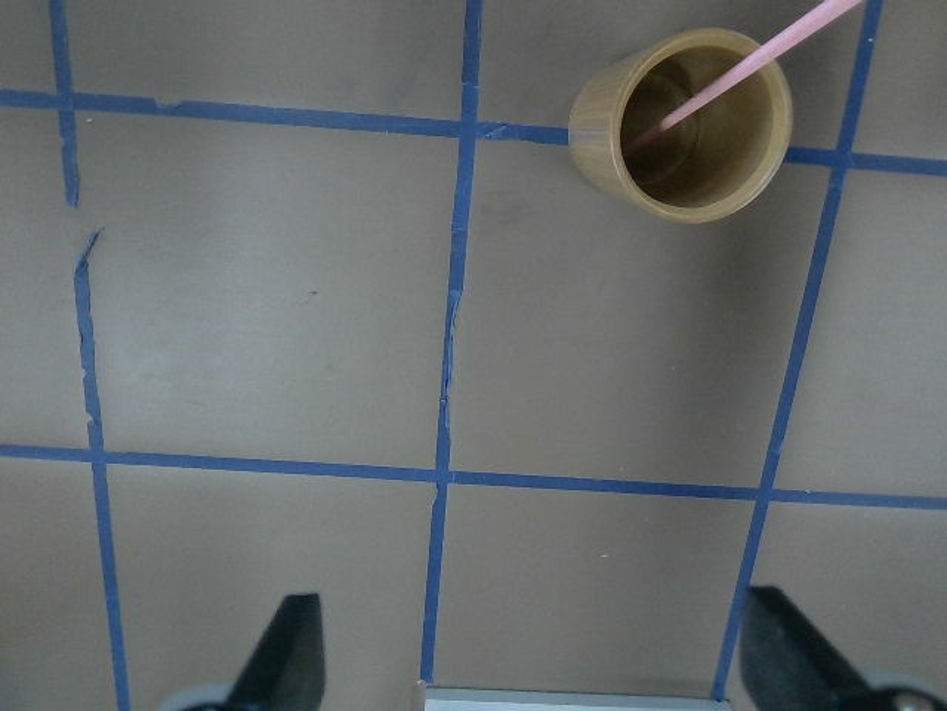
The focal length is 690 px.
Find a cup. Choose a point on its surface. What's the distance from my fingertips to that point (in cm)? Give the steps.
Where the fingertips would meet: pixel (527, 603), depth ≈ 16.0 cm
Cup: pixel (702, 171), depth ≈ 38.5 cm
Forward = object depth - fingertip depth = 38.5 - 16.0 = 22.5 cm
Right of the fingertips ≈ 11.4 cm
Down from the fingertips ≈ -16.1 cm
Total distance = sqrt(forward^2 + right^2 + down^2) = sqrt(22.5^2 + 11.4^2 + (-16.1)^2) = 29.9 cm
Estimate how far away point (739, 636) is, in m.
0.545
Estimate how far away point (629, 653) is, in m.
0.548
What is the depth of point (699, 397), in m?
0.482
